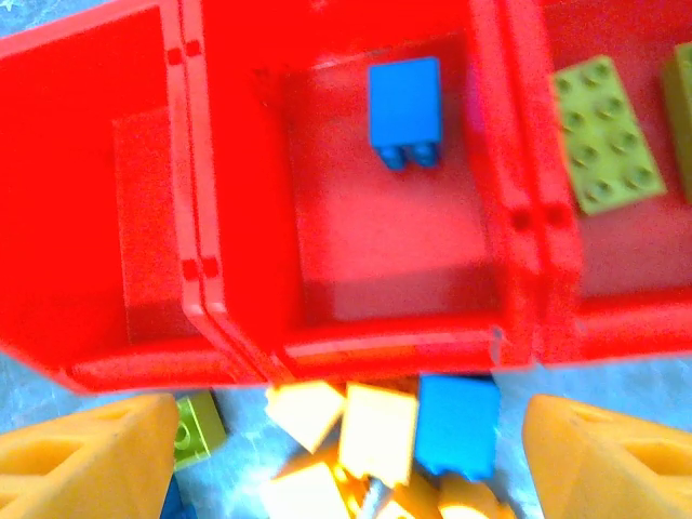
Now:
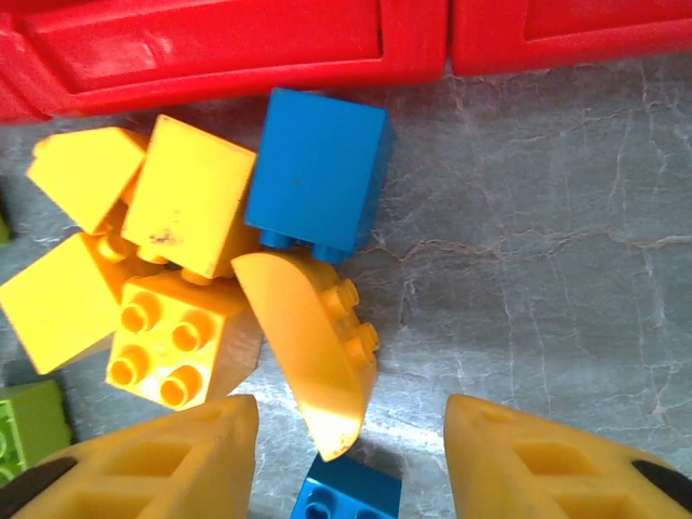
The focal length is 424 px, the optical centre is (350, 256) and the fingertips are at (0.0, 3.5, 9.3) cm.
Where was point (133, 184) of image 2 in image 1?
[339, 421]
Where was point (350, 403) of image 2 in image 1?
out of view
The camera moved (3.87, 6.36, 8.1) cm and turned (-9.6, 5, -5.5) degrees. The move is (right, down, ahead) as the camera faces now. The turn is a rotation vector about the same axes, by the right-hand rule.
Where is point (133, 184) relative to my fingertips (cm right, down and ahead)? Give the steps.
In image 1: (339, 421)
Lens distortion: small
Without the rotation = (339, 421) rotated by (9.6, -5, 5.5) degrees = (291, 341)
Parallax in x = 291 − 133 = 158 px
Pixels from centre = 291 − 350 = -59 px
Depth = (focal length × move right − pixels from centre × move ahead) / parallax = (424 × 3.87 − (-59) × 8.1) / 158 = (1640.88 − (-477.9)) / 158 = 2118.78 / 158 = 13.4 cm
Right of the camera = (x − centre x) × depth / focal length = (133 − 350) × 13.4 / 424 = -6.9 cm
Down from the camera = (y − centre y) × depth / focal length = (184 − 256) × 13.4 / 424 = -2.3 cm
Offset = (right, down, depth) − fingertips = (-6.9, -2.3, 13.4) − (0.0, 3.5, 9.3) = (-6.9, -5.8, 4.1) cm
Is that point where the fingertips would close? no
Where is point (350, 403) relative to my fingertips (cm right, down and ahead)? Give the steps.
In image 1: out of view, so can't triangulate
Depth ≈ 11.6 cm
Right of the camera = (x − centre x) × depth / focal length = (350 − 350) × 11.6 / 424 = 0.0 cm
Down from the camera = (y − centre y) × depth / focal length = (403 − 256) × 11.6 / 424 = 4.0 cm
Offset = (right, down, depth) − fingertips = (0.0, 4.0, 11.6) − (0.0, 3.5, 9.3) = (0.0, 0.5, 2.3) cm
Is that point where the fingertips would close? no
